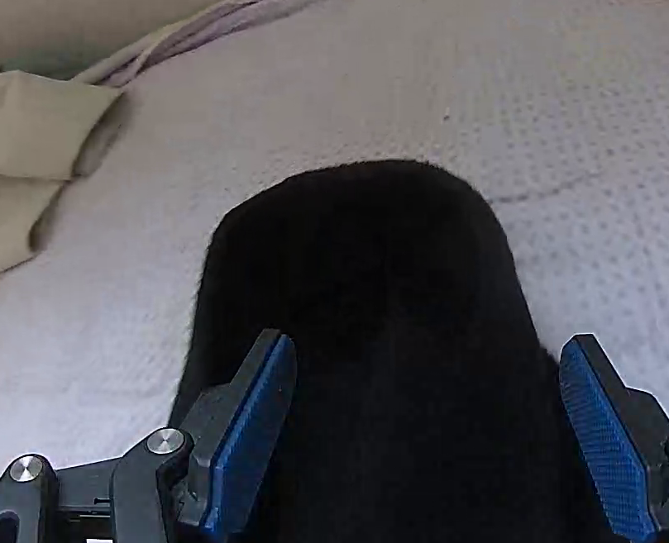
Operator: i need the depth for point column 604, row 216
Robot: 20.2 cm
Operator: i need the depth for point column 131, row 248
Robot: 33.3 cm
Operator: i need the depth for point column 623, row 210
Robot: 19.8 cm
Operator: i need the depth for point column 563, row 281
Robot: 19.8 cm
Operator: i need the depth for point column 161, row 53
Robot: 46.3 cm
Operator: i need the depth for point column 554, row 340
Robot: 18.8 cm
